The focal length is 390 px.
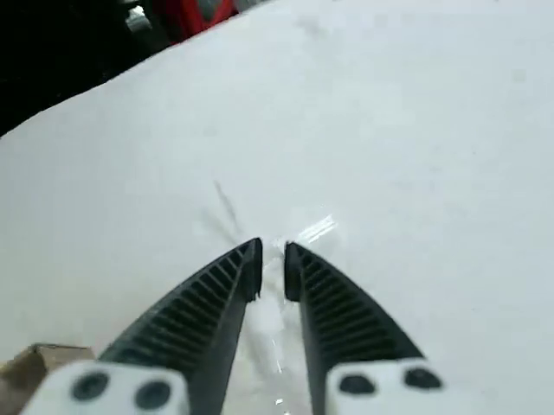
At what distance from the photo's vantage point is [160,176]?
322mm

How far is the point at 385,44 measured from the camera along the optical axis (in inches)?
13.79

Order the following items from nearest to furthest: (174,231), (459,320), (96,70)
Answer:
(459,320), (174,231), (96,70)

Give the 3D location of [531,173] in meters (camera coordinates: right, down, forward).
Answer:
(0.175, -0.024, 0.278)

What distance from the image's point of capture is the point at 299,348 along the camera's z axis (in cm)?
24.6

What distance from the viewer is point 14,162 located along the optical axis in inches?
13.87

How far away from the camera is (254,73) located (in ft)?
1.162

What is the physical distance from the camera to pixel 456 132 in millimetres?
301

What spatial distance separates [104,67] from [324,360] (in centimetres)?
55.4

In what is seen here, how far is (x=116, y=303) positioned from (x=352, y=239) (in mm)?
176

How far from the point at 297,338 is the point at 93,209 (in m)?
0.196

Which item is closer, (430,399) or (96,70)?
(430,399)

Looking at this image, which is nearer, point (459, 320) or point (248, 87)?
point (459, 320)

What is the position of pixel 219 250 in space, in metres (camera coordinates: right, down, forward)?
(-0.048, 0.031, 0.287)

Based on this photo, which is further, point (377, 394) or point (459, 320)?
point (459, 320)

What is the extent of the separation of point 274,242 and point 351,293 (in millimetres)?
175

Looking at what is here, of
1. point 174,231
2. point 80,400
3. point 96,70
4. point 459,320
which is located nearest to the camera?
point 80,400

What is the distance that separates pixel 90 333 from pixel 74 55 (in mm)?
376

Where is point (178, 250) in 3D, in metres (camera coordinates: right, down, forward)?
(-0.079, 0.032, 0.292)

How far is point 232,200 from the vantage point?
0.994ft

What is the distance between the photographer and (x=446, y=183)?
0.930 feet

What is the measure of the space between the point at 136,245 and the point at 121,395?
0.798 ft

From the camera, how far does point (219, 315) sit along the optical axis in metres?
0.100
